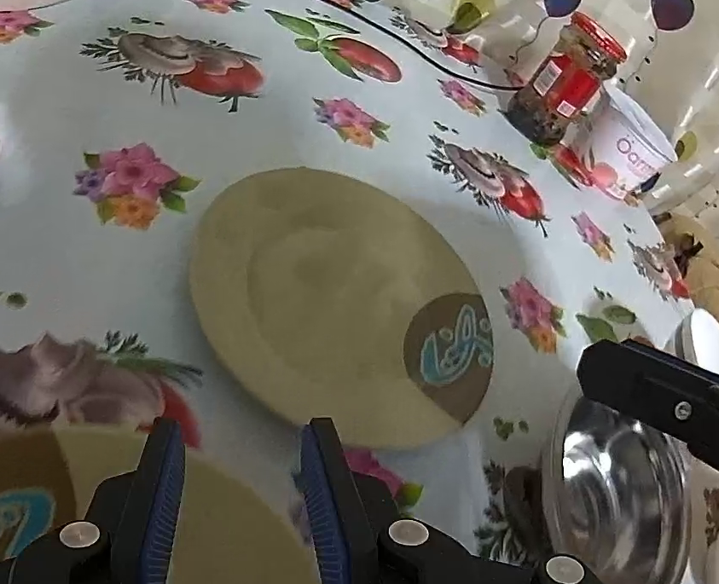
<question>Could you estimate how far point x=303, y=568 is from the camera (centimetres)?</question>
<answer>15.1 cm.</answer>
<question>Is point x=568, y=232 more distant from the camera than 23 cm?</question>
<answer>Yes.</answer>
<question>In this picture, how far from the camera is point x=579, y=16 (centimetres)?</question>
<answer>41.2 cm.</answer>
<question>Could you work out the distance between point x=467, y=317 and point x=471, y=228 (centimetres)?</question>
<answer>9.8 cm.</answer>
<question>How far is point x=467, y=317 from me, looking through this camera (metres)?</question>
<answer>0.258 m.</answer>
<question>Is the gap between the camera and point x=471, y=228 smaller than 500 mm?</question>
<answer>Yes.</answer>
